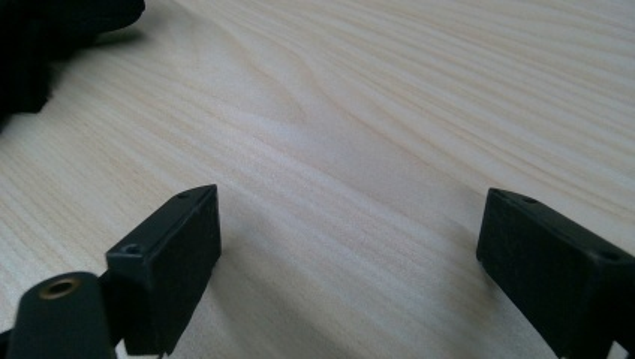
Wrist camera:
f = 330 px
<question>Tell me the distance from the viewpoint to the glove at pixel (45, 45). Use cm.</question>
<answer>Approximately 13.3 cm</answer>
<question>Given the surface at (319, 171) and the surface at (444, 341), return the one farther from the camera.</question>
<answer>The surface at (319, 171)</answer>
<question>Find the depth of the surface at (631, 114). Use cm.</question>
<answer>Approximately 13.0 cm</answer>
